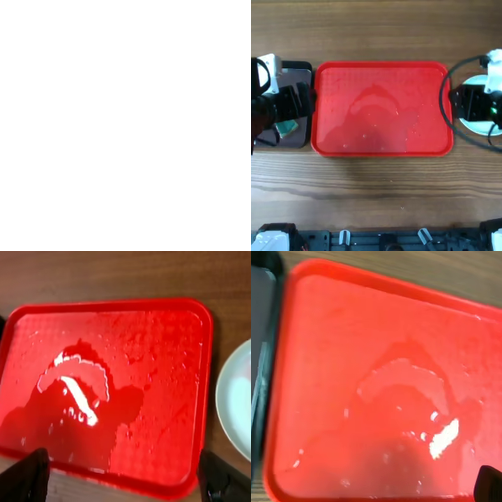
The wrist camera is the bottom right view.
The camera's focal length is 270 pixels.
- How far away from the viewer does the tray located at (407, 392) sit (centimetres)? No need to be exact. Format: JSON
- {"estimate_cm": 38}
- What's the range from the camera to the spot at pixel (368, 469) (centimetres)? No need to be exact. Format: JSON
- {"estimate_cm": 34}
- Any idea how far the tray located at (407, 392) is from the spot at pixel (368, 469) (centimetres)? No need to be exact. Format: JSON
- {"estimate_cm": 11}
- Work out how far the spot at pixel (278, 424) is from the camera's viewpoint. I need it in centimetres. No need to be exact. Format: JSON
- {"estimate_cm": 30}
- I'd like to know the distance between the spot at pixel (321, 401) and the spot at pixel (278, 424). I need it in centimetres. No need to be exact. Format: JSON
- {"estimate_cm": 6}
